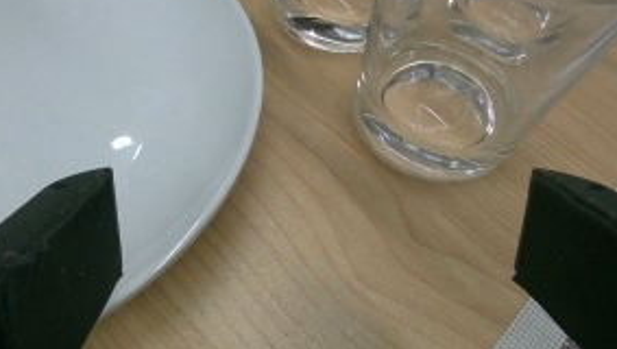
Q1. does point (29, 247) exceed 6 inches in distance from the camera
Return a boolean.
A1. False

Q2. Please identify which of point (458, 258) and point (201, 323) is nearest the camera.
A2. Point (458, 258) and point (201, 323) differ in depth, and the closer of them is point (201, 323).

Q3. closer to camera: point (443, 347) or point (522, 254)?
A3. Looking at point (443, 347) and point (522, 254), the camera sits closer to point (522, 254).

Q4. I'd like to know the distance between point (29, 247) and point (443, 347).
A4. In the real scene, point (29, 247) and point (443, 347) are separated by 4.8 inches, point to point.

Q5. Quick one: point (328, 81) or point (236, 345), which is farther out from the camera?
A5. Given point (236, 345) and point (328, 81), the farther one from the lens is point (328, 81).

Q6. I'm wondering how far point (328, 81) is from point (236, 345).
A6. A straight line from point (236, 345) to point (328, 81) would be 4.4 inches long.

Q7. Distance, point (458, 258) to point (201, 323)?
A7. Point (201, 323) lies at a distance from point (458, 258) of about 3.4 inches.

